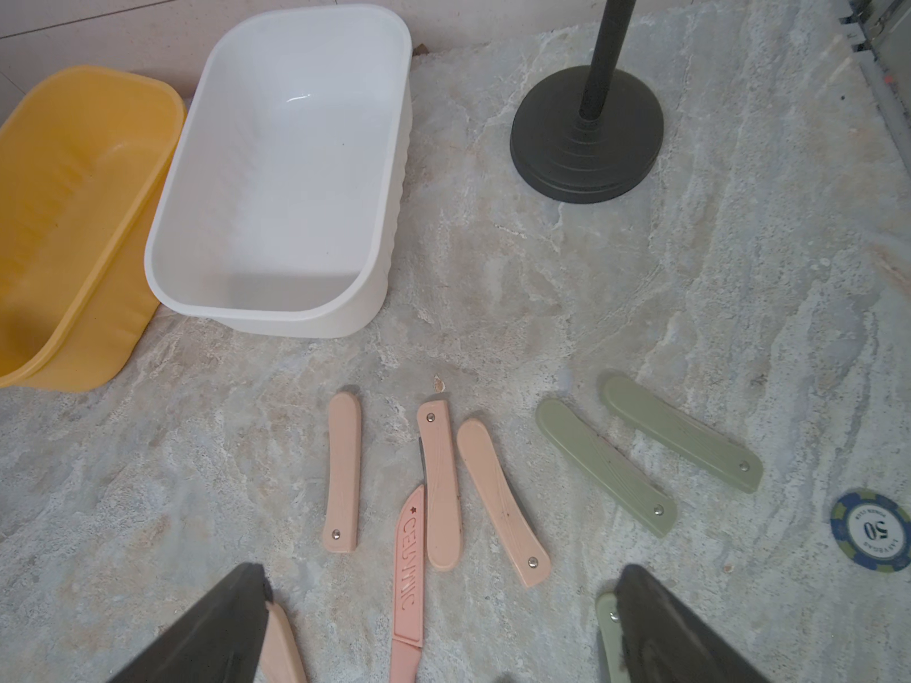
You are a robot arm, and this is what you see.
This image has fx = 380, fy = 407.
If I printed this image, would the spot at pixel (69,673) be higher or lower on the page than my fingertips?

lower

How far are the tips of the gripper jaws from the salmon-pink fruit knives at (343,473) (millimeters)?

around 183 mm

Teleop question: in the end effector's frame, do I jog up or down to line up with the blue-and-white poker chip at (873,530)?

down

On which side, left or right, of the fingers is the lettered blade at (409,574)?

left

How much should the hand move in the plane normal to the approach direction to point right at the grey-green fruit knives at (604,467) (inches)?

right: 4.0 in, then down: 3.0 in

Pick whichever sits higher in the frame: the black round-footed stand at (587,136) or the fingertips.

the black round-footed stand at (587,136)

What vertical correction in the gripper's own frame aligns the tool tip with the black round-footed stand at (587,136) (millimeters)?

up: 98 mm

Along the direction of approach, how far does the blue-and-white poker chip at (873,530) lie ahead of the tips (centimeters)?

around 9.4 cm

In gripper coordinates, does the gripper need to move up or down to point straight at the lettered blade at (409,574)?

down

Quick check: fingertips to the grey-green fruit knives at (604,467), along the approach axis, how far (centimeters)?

around 12.4 cm

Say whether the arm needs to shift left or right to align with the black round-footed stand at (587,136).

right

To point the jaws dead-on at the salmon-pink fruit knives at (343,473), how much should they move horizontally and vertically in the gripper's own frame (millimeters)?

left: 68 mm, then down: 97 mm

